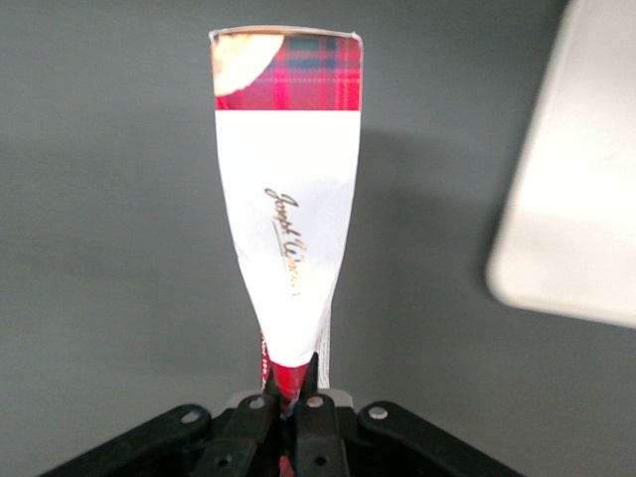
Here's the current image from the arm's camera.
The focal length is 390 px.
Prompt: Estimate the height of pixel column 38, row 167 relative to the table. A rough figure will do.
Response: Measured up from the table, pixel column 38, row 167 is at 0 cm.

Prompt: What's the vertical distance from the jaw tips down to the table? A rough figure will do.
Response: To bring its tips level with the table, the hand must descend 20 cm.

